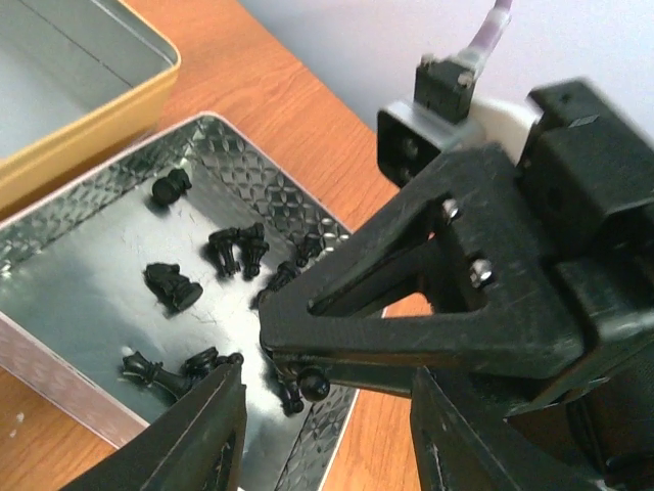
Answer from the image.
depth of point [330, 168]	38.9 cm.
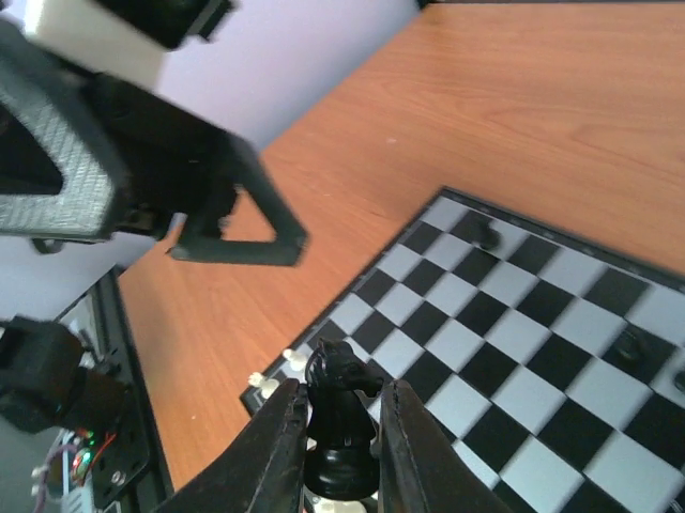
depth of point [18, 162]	14.5 cm.
